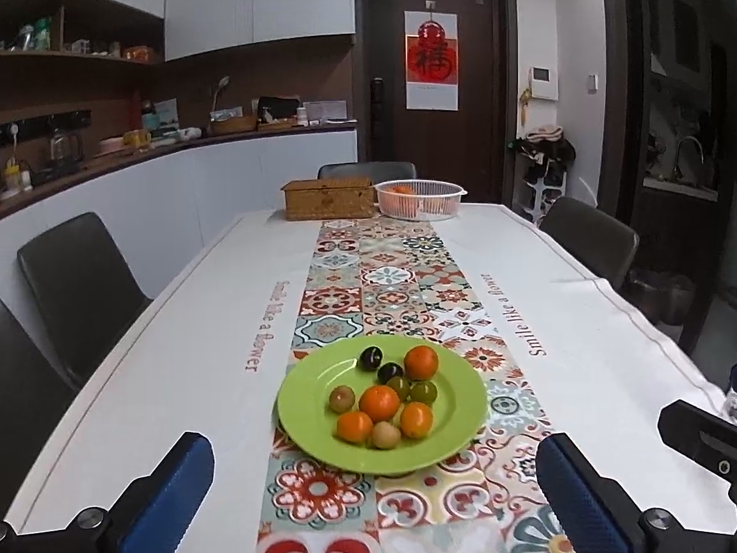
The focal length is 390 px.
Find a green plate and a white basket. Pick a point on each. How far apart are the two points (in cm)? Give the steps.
Green plate: at (459, 410), depth: about 39.3 cm
White basket: at (434, 199), depth: about 101.1 cm
Gap across the image: about 42.7 cm
Depth gap = 101.1 - 39.3 = 61.8 cm
Distance = sqrt(gap across the image^2 + depth gap^2) = sqrt(42.7^2 + 61.8^2) = 75.1 cm
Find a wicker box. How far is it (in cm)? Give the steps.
Location: (338, 196)
Opposite edges: (285, 200), (373, 197)
Size in pixels = sqrt((373 - 285)^2 + (200 - 197)^2) = 88 px
Real size: about 25.2 cm
Depth = focal length * real size / size in pixels = 390 * 25.2 / 88 = 111.7 cm
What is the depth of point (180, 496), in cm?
8.9
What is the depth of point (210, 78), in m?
1.82
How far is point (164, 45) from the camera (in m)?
1.49
